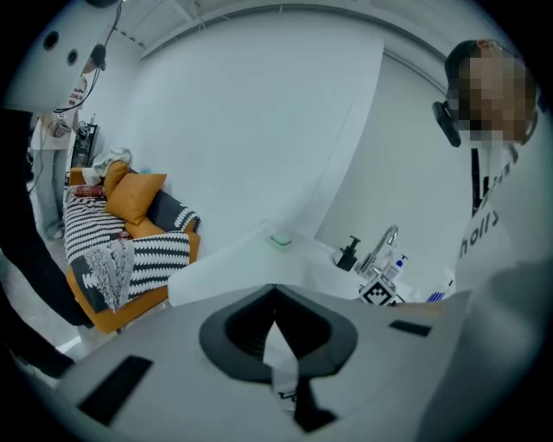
The depth at pixel column 303, row 211 is 58.8 cm.
Pixel column 238, row 113 has a depth from the camera of 58.2 cm.
Looking through the camera, pixel column 321, row 161 is about 53.7 cm away.
Measured in 3D, the distance from pixel column 251, row 125 to pixel column 321, row 161 is 40.3 cm.
Seen from the camera, pixel column 251, row 125 lies at a depth of 57.9 cm.
From the viewpoint of this photo, pixel column 196, row 149 is 66.5 cm away.
The camera is separated from pixel column 314, row 154 by 54.0 cm.
The distance between the lens and pixel column 158, row 207 is 68.0 cm.
